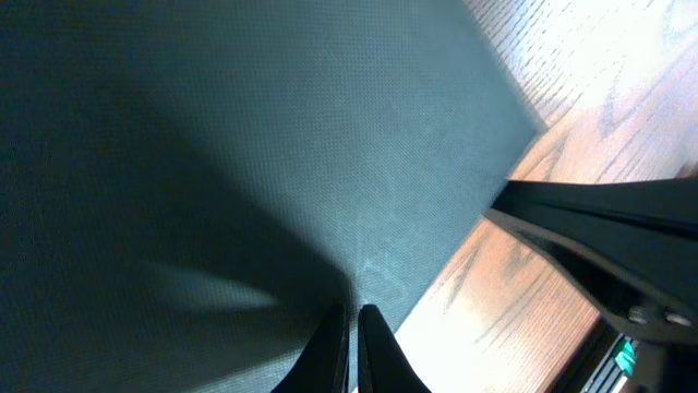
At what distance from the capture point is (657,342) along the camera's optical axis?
4.73 inches

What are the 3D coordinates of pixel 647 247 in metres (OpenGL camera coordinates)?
(0.083, -0.014, -0.098)

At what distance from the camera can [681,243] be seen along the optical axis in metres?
0.095

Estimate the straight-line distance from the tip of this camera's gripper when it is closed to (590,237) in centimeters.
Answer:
7.7

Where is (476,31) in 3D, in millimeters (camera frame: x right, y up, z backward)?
(73, 98, -208)

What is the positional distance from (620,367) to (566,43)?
0.329 m

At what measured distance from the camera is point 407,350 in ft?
0.803

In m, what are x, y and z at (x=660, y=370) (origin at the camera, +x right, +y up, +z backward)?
(0.105, -0.059, -0.119)

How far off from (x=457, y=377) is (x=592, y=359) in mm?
175

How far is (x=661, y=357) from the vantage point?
121 millimetres

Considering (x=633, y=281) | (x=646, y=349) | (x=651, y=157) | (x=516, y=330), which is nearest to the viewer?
(x=633, y=281)

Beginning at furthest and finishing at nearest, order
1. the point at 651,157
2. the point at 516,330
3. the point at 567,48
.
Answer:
the point at 651,157 > the point at 516,330 > the point at 567,48

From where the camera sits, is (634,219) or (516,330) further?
(516,330)

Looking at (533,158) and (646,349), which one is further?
(533,158)

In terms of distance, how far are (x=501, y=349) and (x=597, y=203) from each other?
0.228 meters

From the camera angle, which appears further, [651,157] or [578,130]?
[651,157]

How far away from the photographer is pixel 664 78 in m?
0.313

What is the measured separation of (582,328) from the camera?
1.132ft

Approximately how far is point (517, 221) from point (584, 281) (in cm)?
3.9

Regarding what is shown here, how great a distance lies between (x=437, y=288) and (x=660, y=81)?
0.279 meters

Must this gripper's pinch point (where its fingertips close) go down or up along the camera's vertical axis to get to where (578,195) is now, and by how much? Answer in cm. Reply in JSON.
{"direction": "up", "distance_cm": 3.4}

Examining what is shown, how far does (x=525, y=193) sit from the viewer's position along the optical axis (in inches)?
4.92

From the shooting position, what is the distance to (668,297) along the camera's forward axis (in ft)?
0.302

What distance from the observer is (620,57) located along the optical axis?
278mm

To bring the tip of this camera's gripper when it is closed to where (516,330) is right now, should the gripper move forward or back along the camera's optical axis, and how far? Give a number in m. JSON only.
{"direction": "forward", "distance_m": 0.201}

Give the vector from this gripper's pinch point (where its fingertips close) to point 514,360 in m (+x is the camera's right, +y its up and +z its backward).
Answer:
(0.142, -0.109, -0.210)

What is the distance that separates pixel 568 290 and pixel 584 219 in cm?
25.5
